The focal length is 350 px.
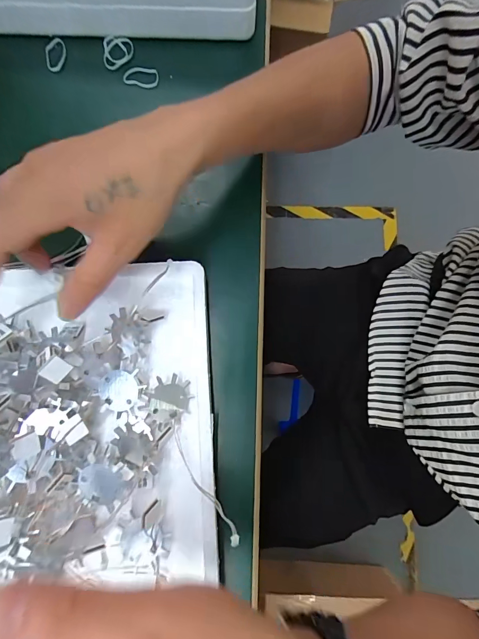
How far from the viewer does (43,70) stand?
0.340 metres

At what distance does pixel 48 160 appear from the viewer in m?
0.203

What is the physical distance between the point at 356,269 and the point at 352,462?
26.6cm

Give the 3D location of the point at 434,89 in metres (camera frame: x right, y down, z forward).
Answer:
(0.149, -0.175, 0.267)

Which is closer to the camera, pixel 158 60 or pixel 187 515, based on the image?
pixel 187 515

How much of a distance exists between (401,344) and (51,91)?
456 mm

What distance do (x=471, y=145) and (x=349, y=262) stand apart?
891 mm

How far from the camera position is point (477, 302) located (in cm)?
31.6

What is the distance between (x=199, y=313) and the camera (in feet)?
0.911

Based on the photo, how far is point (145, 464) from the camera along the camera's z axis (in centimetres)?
24.3

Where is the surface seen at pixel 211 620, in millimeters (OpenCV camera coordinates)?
(-11, 116, 135)

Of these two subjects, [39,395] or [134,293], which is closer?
[39,395]

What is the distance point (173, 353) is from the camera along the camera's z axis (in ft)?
0.914

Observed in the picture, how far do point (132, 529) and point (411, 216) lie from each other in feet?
3.855

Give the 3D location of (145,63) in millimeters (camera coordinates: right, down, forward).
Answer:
(-91, -250, 341)

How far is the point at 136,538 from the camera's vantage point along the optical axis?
9.64 inches

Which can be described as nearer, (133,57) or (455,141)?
(455,141)

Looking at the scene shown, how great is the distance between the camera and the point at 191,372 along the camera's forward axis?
0.889ft

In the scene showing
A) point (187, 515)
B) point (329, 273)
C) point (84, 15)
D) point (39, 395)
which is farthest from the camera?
point (329, 273)

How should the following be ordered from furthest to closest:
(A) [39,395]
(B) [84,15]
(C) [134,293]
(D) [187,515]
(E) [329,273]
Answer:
(E) [329,273] > (B) [84,15] > (C) [134,293] > (D) [187,515] > (A) [39,395]

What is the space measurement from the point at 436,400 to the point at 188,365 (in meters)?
0.215

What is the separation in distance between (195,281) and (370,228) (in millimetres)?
1004

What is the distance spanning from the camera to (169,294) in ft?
0.926
